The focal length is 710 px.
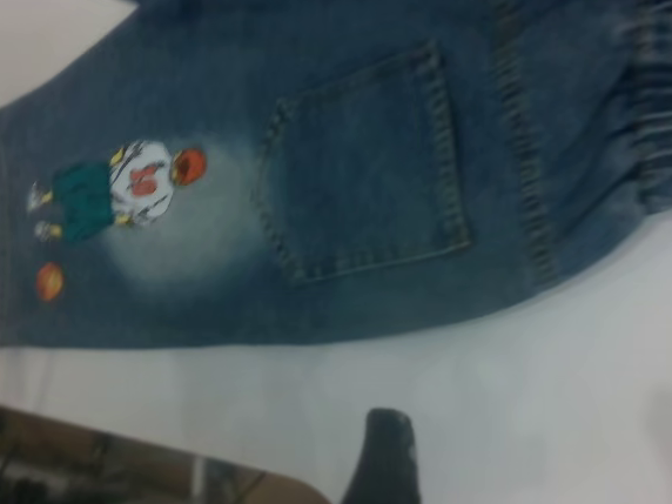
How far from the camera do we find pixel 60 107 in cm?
54.8

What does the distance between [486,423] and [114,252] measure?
0.282m

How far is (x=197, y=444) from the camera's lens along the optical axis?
450mm

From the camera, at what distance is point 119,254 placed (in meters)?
0.498

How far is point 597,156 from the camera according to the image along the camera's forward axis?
341 millimetres

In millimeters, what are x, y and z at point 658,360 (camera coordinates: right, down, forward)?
(149, 50, 334)

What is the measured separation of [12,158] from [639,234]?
46.4 cm

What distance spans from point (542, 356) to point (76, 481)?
331 mm

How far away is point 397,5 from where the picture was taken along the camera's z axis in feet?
1.337

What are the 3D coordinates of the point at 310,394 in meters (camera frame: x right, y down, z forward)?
(-0.015, 0.083, 0.416)

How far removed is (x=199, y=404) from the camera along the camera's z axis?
45.3 cm

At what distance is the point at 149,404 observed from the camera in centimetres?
47.2

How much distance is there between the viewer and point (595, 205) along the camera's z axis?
1.118 ft

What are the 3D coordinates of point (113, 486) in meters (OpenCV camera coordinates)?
(-0.149, 0.158, 0.477)

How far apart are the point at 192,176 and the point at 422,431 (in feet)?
1.263

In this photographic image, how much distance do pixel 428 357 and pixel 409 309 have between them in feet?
0.091

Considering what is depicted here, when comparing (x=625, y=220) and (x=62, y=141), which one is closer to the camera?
(x=625, y=220)

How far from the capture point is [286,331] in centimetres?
42.1

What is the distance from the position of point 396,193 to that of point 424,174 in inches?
0.73

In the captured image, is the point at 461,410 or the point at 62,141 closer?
the point at 461,410
